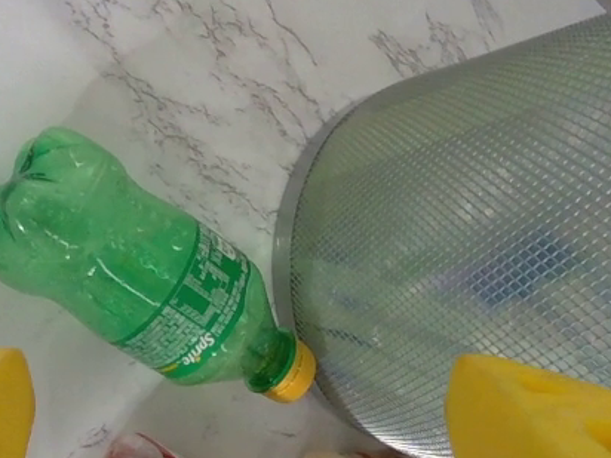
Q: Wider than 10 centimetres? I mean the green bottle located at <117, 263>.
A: No
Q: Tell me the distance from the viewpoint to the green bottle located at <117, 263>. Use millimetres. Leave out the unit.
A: 207
